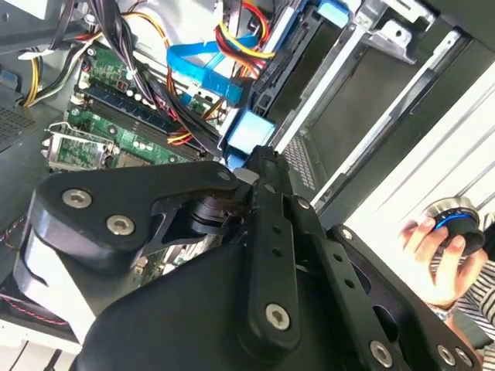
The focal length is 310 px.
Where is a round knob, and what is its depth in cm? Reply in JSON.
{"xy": [456, 220], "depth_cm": 38.7}
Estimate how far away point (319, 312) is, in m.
0.078
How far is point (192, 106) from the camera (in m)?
0.337
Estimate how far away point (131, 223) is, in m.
0.071
